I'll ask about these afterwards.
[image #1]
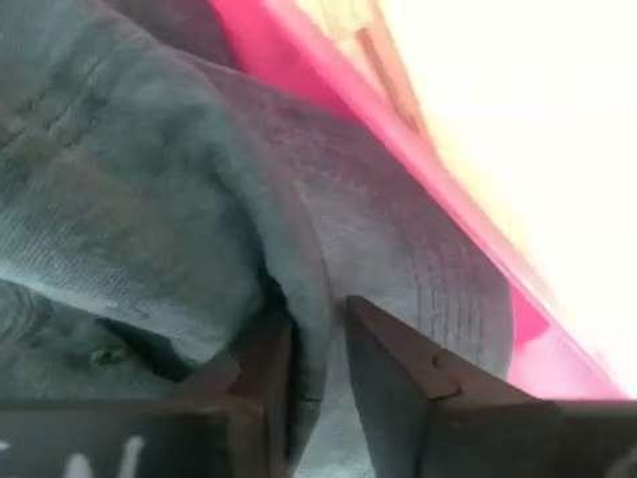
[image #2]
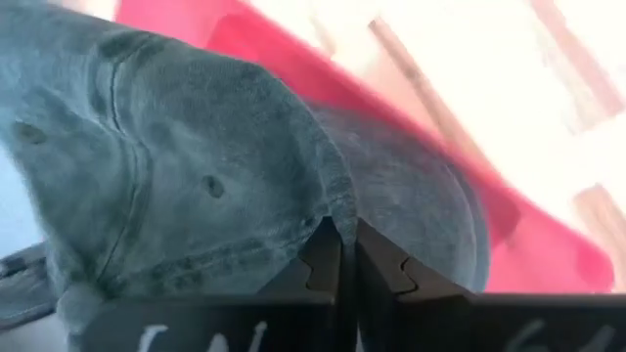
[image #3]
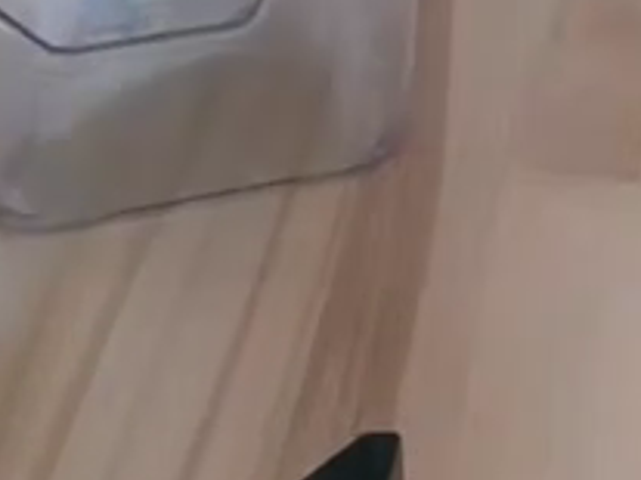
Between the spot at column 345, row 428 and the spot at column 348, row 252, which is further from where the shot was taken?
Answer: the spot at column 348, row 252
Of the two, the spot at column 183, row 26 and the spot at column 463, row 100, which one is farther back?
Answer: The spot at column 463, row 100, it's more distant.
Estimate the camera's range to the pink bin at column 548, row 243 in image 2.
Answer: 0.196 m from the camera.
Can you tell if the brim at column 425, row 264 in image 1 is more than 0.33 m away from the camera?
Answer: No
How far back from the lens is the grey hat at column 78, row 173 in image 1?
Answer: That's 0.088 m.
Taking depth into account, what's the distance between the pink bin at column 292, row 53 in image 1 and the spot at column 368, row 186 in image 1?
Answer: Just about 0.056 m.
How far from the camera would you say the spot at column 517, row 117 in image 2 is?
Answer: Somewhere near 0.182 m.
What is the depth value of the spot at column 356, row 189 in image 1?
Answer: Depth: 0.137 m.
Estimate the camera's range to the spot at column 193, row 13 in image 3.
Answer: Around 0.283 m.
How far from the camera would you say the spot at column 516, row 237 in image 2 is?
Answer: The camera is 0.199 m from the spot at column 516, row 237 in image 2.
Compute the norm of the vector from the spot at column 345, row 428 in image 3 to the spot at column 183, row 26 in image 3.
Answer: They're about 0.119 m apart.
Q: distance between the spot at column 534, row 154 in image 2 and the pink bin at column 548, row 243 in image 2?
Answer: About 0.058 m apart.
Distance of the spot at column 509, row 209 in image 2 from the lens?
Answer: 0.196 m or so.
